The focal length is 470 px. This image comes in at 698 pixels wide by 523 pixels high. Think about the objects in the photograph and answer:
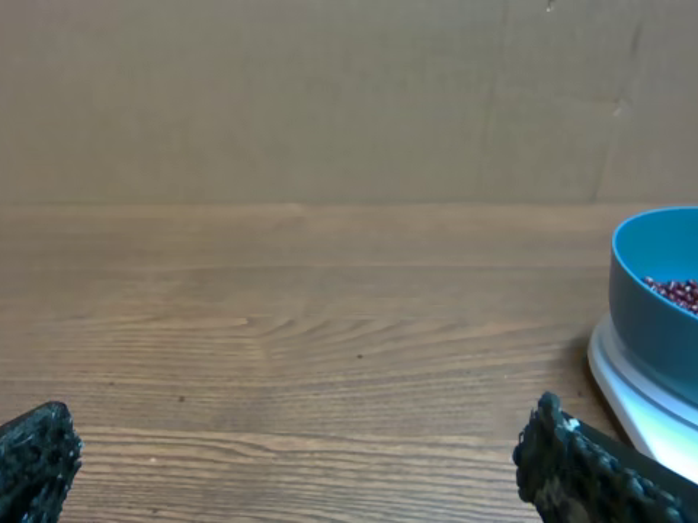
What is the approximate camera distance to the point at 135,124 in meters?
0.58

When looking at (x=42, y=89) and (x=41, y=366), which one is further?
(x=42, y=89)

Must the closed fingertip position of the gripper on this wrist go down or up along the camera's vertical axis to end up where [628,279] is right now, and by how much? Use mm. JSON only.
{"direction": "up", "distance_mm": 24}

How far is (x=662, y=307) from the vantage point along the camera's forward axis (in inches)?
10.12

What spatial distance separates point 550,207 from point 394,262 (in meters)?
0.25

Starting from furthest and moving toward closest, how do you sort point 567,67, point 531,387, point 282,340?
point 567,67 > point 282,340 > point 531,387

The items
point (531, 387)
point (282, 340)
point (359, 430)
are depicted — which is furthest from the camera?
point (282, 340)

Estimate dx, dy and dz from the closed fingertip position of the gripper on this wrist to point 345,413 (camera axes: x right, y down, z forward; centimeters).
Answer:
(0.6, 6.7, 22.1)

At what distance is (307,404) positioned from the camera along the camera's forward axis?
32.1 cm

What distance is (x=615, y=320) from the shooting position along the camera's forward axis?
306 millimetres

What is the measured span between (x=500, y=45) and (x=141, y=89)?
42.4 cm

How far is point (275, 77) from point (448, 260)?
0.29m

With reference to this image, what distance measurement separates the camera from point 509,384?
0.34 m

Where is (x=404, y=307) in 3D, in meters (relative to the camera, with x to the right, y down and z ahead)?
(0.048, 0.040, 0.422)

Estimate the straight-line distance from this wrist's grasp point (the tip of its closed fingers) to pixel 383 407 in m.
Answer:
0.24

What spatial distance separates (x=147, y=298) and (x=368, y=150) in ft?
1.05

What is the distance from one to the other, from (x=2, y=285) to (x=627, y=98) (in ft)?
2.34

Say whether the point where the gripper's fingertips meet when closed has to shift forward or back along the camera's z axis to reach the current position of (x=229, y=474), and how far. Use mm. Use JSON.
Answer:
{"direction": "forward", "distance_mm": 178}

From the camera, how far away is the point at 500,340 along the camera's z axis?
1.260ft

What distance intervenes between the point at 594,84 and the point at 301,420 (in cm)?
50.4

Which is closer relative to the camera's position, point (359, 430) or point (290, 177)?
point (359, 430)

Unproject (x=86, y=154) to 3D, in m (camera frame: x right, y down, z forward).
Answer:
(-0.347, -0.142, 0.596)

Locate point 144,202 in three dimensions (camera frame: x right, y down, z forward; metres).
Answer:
(-0.281, -0.081, 0.628)

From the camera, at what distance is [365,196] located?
0.62 m

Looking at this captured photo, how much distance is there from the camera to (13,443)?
7.2 cm

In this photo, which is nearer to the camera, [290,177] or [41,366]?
[41,366]

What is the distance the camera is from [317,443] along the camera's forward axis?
294 millimetres
